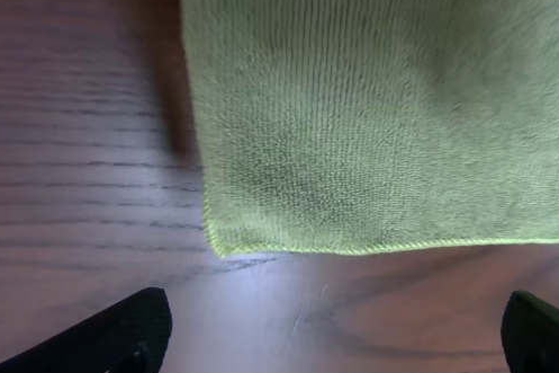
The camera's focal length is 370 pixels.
### how far till the fingertips are even with the cloth @ 435,110
[cm] Digits only.
6.5

### How far left or right should I steer the arm to line up with the cloth @ 435,110 (cm)?
right 4.0

